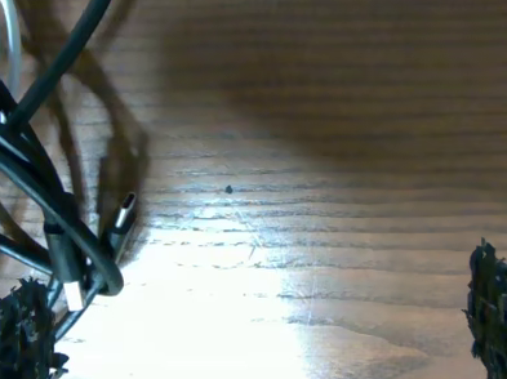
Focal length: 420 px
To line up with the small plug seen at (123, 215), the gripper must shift left.
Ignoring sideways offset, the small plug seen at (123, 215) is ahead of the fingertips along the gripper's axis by 4.0 cm.
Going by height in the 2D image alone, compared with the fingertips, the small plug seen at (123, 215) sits higher.
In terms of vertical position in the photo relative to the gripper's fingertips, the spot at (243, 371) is further down.
